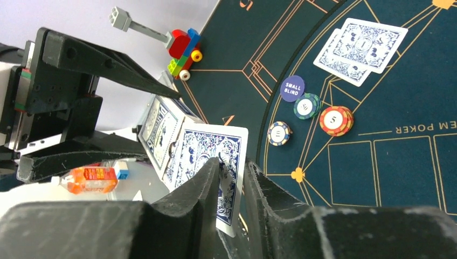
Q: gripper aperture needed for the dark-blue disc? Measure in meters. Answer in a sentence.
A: The dark-blue disc has a width of 0.047 meters.
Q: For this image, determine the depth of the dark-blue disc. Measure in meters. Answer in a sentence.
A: The distance from the camera to the dark-blue disc is 0.409 meters.
